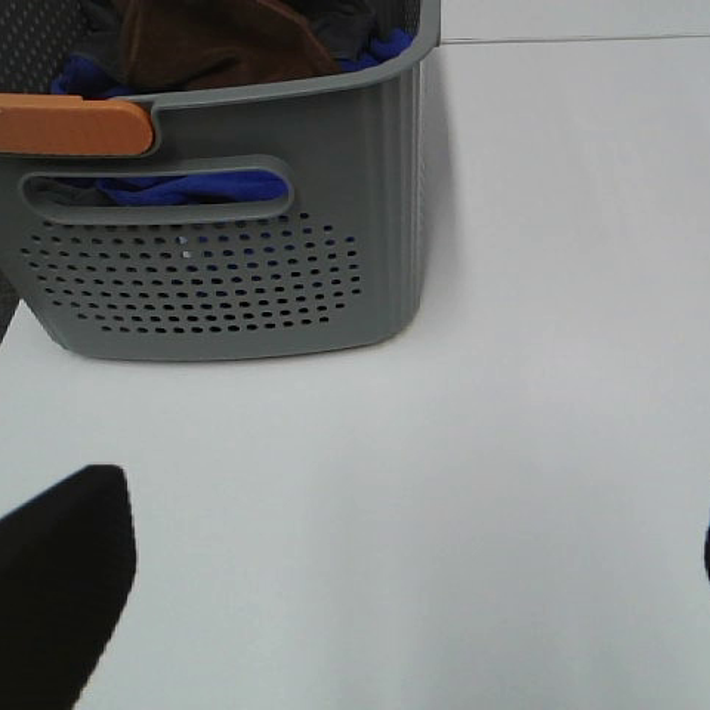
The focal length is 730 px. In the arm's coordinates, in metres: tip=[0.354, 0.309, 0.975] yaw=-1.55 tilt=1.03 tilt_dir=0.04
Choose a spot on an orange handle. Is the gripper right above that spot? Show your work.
Orange handle: pixel (49, 124)
Going straight down, the gripper lands: below the image
Gap right in the image ≈ -0.147 m
Gap up in the image ≈ 0.191 m
Image right, in the arm's axes = (cos(yaw), sin(yaw)) = (cos(-1.55), sin(-1.55)) = (0.021, -1.000)
Image up, in the arm's axes = (-sin(yaw), cos(yaw)) = (1.000, 0.021)
Move = gap right · image right + gap up · image up = -0.147 · (0.021, -1.000) + 0.191 · (1.000, 0.021) = (0.188, 0.151) m
Goal = tip + move = (0.354, 0.309) + (0.188, 0.151) = (0.542, 0.460) m
Length of the move = √(0.188² + 0.151²) = 0.241 m
Lined up (within 0.02 m)? 0.241 ≥ 0.02, so no
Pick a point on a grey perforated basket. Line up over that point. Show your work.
Grey perforated basket: pixel (234, 281)
Going straight down, the gripper lands: below the image
Gap right in the image ≈ -0.102 m
Gap up in the image ≈ 0.206 m
Image right, in the arm's axes = (cos(yaw), sin(yaw)) = (cos(-1.55), sin(-1.55)) = (0.021, -1.000)
Image up, in the arm's axes = (-sin(yaw), cos(yaw)) = (1.000, 0.021)
Move = gap right · image right + gap up · image up = -0.102 · (0.021, -1.000) + 0.206 · (1.000, 0.021) = (0.204, 0.106) m
Goal = tip + move = (0.354, 0.309) + (0.204, 0.106) = (0.558, 0.415) m
Length of the move = √(0.204² + 0.106²) = 0.230 m
Lined up already (within 0.02 m)? 0.230 ≥ 0.02, so no
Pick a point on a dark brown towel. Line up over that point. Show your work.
Dark brown towel: pixel (218, 40)
Going straight down, the gripper lands: below the image
Gap right in the image ≈ -0.135 m
Gap up in the image ≈ 0.394 m
Image right, in the arm's axes = (cos(yaw), sin(yaw)) = (cos(-1.55), sin(-1.55)) = (0.021, -1.000)
Image up, in the arm's axes = (-sin(yaw), cos(yaw)) = (1.000, 0.021)
Move = gap right · image right + gap up · image up = -0.135 · (0.021, -1.000) + 0.394 · (1.000, 0.021) = (0.391, 0.143) m
Goal = tip + move = (0.354, 0.309) + (0.391, 0.143) = (0.745, 0.452) m
Length of the move = √(0.391² + 0.143²) = 0.416 m
Lined up already (within 0.02 m)? 0.416 ≥ 0.02, so no
